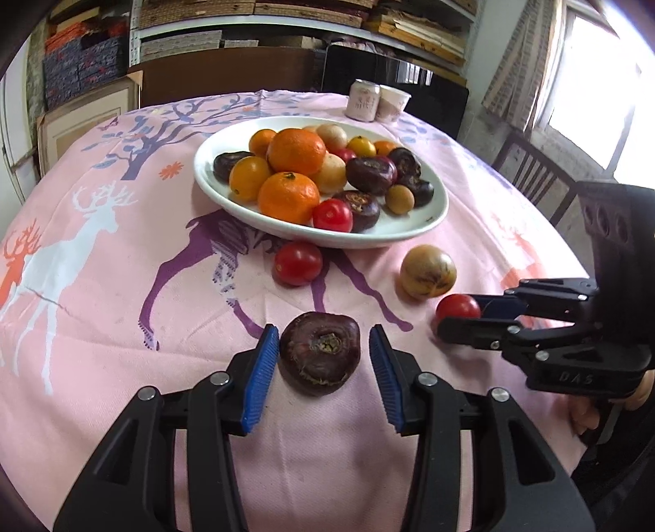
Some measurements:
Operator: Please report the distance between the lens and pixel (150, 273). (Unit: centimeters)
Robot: About 14.8 centimeters.
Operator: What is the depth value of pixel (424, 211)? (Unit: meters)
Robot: About 0.226 meters.
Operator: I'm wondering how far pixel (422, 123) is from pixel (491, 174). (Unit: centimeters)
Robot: About 25.3 centimeters.
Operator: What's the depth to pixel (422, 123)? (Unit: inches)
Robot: About 21.2 inches.
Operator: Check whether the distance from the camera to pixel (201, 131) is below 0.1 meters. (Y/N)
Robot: N.
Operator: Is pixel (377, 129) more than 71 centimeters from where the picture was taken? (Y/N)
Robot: N.
